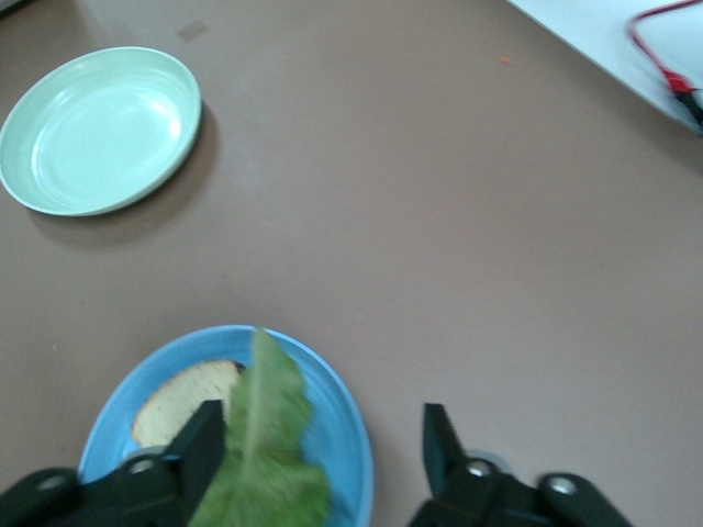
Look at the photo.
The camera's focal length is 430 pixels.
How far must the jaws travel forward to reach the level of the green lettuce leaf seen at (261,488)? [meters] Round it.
approx. 0.09 meters
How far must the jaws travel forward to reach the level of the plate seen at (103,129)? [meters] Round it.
approx. 0.28 meters
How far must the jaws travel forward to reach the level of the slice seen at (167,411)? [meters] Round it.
approx. 0.13 meters
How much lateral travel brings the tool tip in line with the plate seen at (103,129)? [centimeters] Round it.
left 24 centimeters
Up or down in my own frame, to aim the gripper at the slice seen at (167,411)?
down
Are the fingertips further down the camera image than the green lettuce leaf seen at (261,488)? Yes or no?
no
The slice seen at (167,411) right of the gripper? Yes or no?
no
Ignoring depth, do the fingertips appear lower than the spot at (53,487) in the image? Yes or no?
no
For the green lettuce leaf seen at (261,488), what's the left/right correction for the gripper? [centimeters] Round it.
left 5 centimeters
